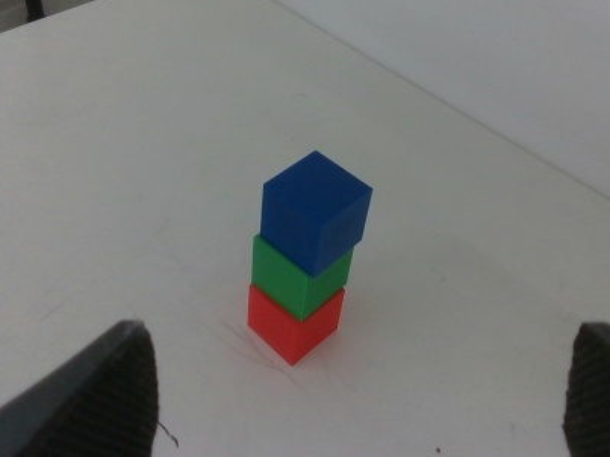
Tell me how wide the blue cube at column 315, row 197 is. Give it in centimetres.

7.1 centimetres or so.

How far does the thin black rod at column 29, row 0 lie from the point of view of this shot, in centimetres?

Its depth is about 80.8 centimetres.

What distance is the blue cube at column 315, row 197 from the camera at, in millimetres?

Its depth is about 426 millimetres.

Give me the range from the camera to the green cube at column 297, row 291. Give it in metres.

It's 0.461 metres away.

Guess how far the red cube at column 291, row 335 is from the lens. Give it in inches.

Approximately 19.5 inches.

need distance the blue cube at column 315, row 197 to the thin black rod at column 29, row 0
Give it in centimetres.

Looks like 56.1 centimetres.

